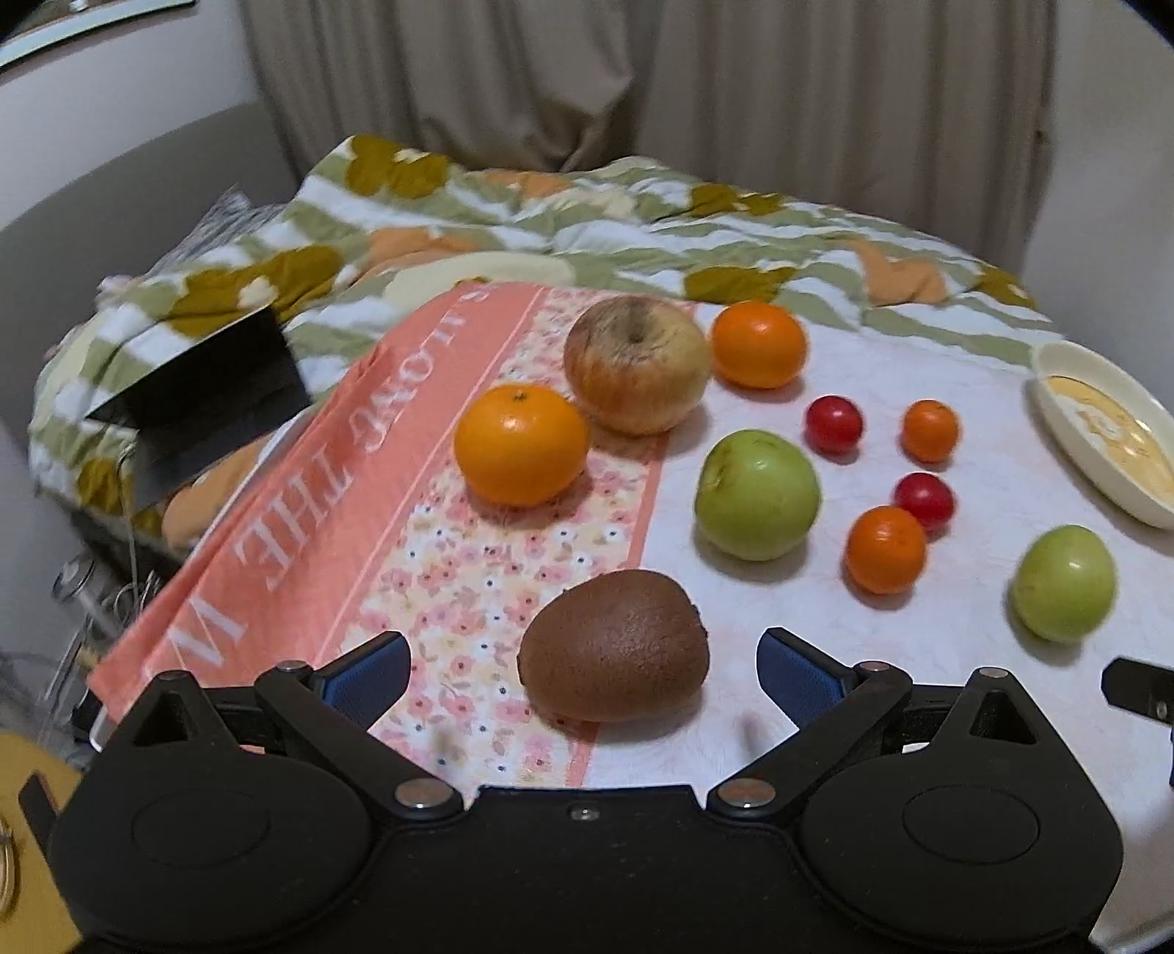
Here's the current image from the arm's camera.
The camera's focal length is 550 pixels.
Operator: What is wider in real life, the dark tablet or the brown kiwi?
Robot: The dark tablet
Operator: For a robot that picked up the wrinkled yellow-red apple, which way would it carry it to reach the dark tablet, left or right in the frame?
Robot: Left
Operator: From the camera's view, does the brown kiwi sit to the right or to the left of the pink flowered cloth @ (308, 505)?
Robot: Right
